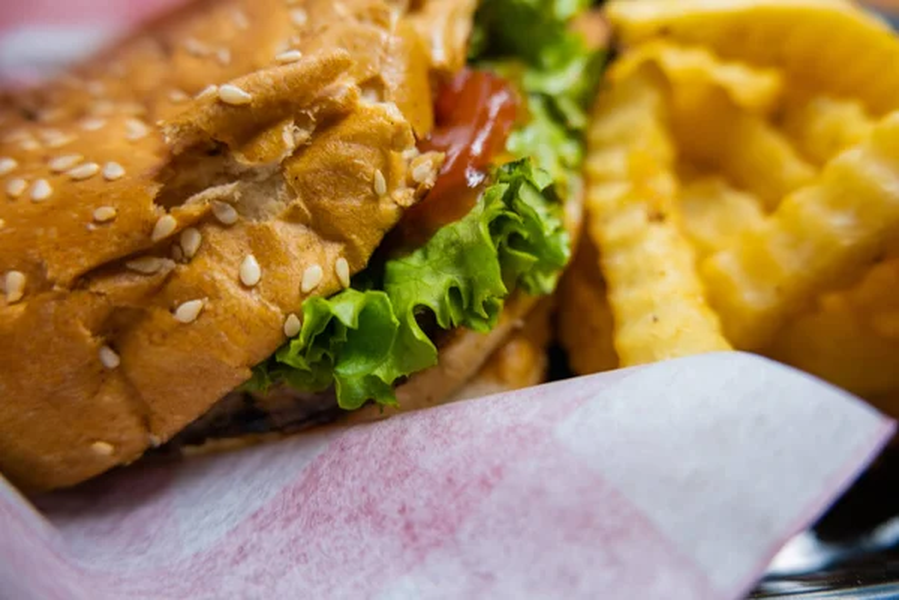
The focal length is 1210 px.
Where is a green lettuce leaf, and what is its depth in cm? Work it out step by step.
Position in the image: (427, 287)
Endpoints: (250, 389), (559, 206)
Size in pixels = √((559 - 250)² + (389 - 206)²) = 359 px
Physical size ≈ 4.2 cm
Depth = focal length × physical size / size in pixels = 1210 × 4.2 / 359 = 14.2 cm
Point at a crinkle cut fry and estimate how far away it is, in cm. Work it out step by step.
Position in the image: (645, 228)
Endpoints: (618, 84), (669, 357)
Size in pixels = √((669 - 618)² + (357 - 84)²) = 278 px
Physical size ≈ 3.6 cm
Depth = focal length × physical size / size in pixels = 1210 × 3.6 / 278 = 15.7 cm
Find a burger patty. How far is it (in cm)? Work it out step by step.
Position in the image: (274, 408)
Endpoints: (161, 450), (454, 333)
Size in pixels = √((454 - 161)² + (450 - 333)²) = 315 px
Physical size ≈ 3.9 cm
Depth = focal length × physical size / size in pixels = 1210 × 3.9 / 315 = 15.0 cm
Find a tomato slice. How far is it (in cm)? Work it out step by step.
Position in the image: (463, 147)
Endpoints: (418, 245), (493, 74)
Size in pixels = √((493 - 418)² + (245 - 74)²) = 187 px
Physical size ≈ 2.3 cm
Depth = focal length × physical size / size in pixels = 1210 × 2.3 / 187 = 14.9 cm
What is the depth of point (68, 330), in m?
0.134
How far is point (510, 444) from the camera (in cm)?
12.6
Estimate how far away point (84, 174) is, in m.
0.140
